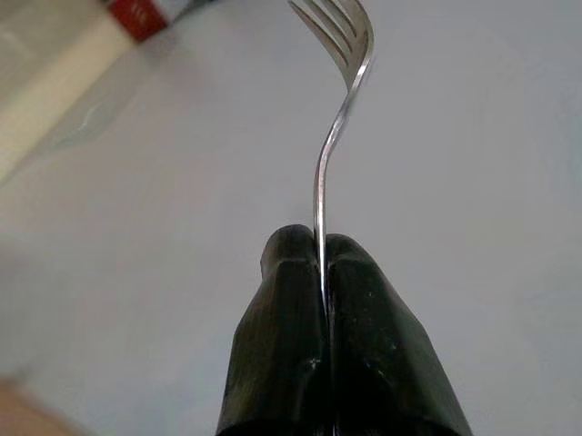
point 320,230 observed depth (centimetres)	9.2
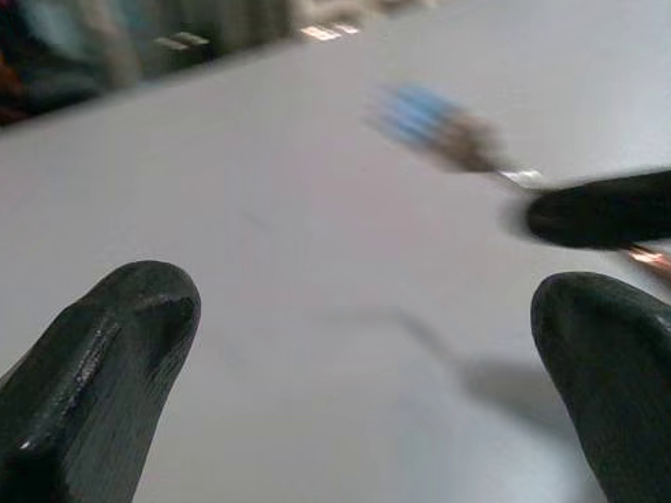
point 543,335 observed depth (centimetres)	10.3
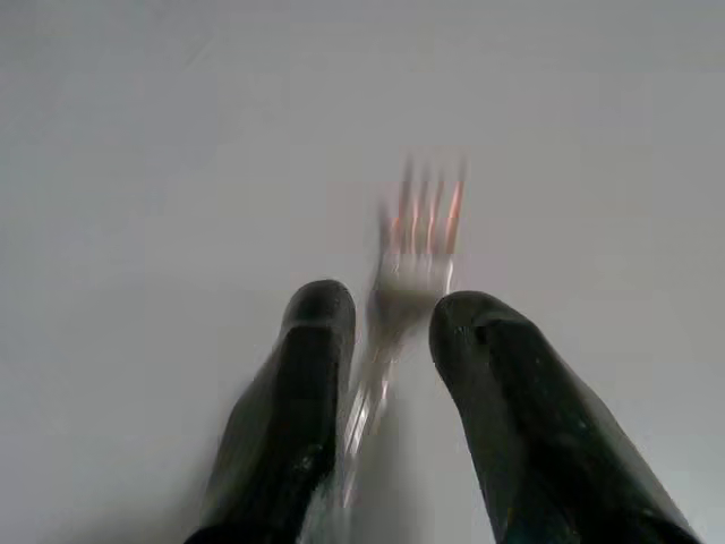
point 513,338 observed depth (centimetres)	7.2
